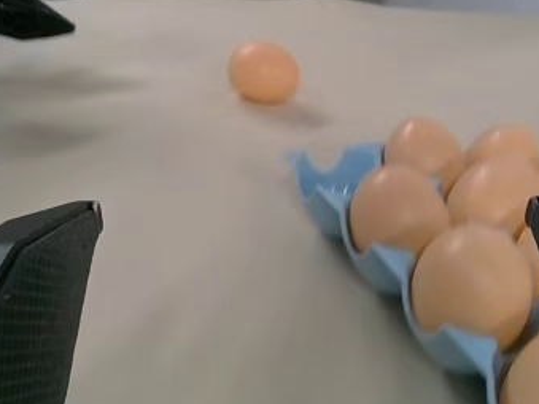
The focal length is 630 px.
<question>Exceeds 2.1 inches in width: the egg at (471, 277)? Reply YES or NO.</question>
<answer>NO</answer>
